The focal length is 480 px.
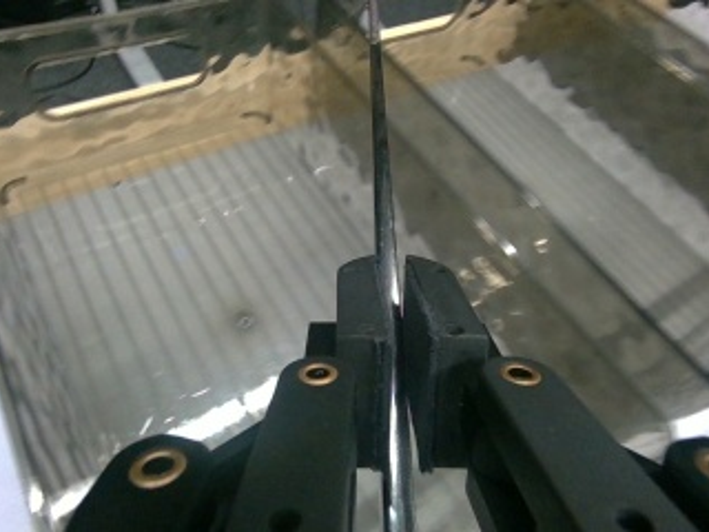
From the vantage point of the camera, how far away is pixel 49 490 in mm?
119

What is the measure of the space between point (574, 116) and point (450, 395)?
31.5 centimetres

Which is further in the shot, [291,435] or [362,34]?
[362,34]

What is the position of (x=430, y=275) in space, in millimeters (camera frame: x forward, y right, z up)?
(101, 16, -2)

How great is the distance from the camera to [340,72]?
257 millimetres

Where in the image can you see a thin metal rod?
(379, 167)

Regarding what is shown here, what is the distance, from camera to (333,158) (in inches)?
11.10

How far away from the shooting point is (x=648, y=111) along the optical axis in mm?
311

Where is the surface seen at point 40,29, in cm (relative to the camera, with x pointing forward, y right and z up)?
(20.1, -13.4, 10.1)

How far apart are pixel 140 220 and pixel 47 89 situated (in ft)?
0.235

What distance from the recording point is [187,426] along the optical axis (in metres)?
0.194

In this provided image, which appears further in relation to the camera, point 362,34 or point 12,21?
point 12,21

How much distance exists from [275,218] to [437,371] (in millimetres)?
190

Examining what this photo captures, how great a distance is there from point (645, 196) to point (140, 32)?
304 mm

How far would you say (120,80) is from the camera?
9.31 inches

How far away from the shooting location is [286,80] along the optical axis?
0.908 feet

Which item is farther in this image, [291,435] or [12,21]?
[12,21]

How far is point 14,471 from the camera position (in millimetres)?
176
